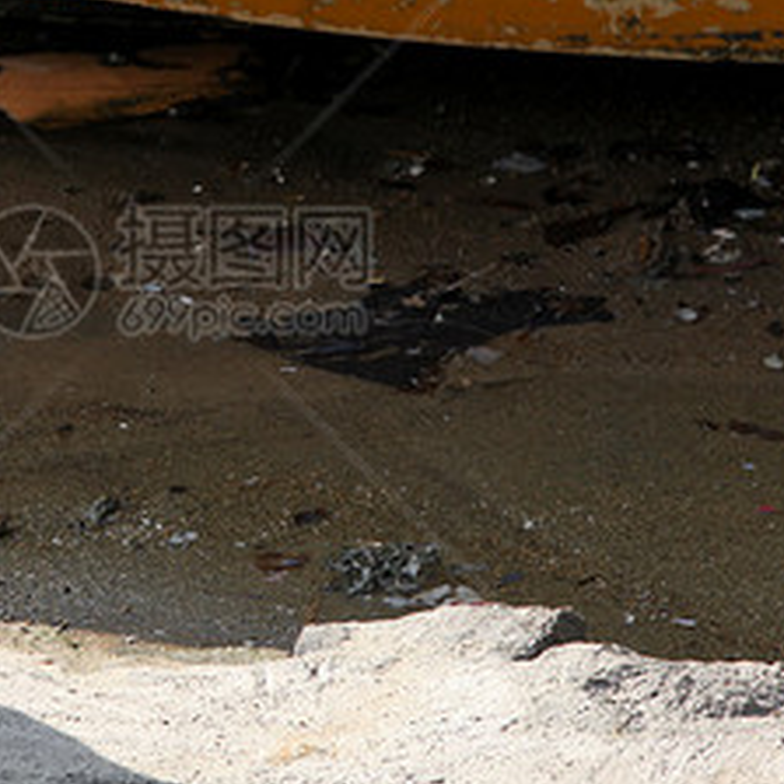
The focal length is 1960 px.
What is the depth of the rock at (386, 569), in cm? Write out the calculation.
Opposite edges: (330, 568), (442, 568)
Real size ≈ 22.3 cm
Size in pixels = 442 − 330 = 112 px
Depth = focal length × real size ÷ size in pixels = 1960 × 22.3 ÷ 112 = 390.2 cm
